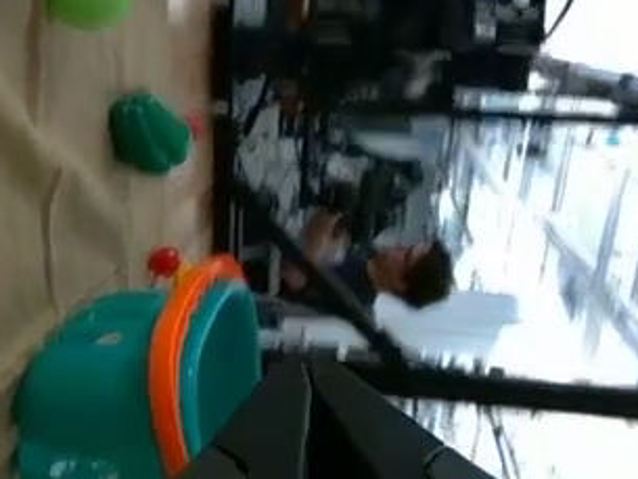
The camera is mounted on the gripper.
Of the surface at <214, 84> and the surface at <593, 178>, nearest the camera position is the surface at <214, 84>.
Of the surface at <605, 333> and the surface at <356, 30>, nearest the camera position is the surface at <356, 30>.
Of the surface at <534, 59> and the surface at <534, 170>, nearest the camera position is the surface at <534, 59>.
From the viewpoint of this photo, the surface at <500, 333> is 416 centimeters away.
